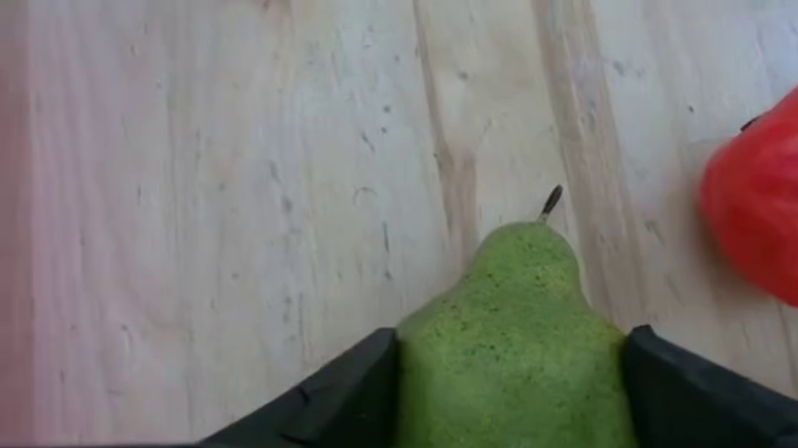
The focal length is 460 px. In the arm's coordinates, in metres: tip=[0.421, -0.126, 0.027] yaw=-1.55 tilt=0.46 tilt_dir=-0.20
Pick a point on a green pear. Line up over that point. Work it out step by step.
Green pear: pixel (518, 374)
Where the gripper would land: (503, 342)
Error right in the picture ≈ 0.000 m
Error up in the picture ≈ -0.005 m
Picture right, in the arm's axes = (cos(yaw), sin(yaw)) = (cos(-1.55), sin(-1.55)) = (0.021, -1.000)
Picture up, in the arm's axes = (-sin(yaw), cos(yaw)) = (1.000, 0.021)
Move = error right * picture right + error up * picture up = 0.000 * (0.021, -1.000) + (-0.005) * (1.000, 0.021) = (-0.005, 0.000) m
New position = tip + move = (0.421, -0.126) + (-0.005, 0.000) = (0.416, -0.126) m
Length of the move = sqrt((-0.005)^2 + 0.000^2) = 0.005 m
Lined up already (within 0.02 m)? 0.005 < 0.02, so yes
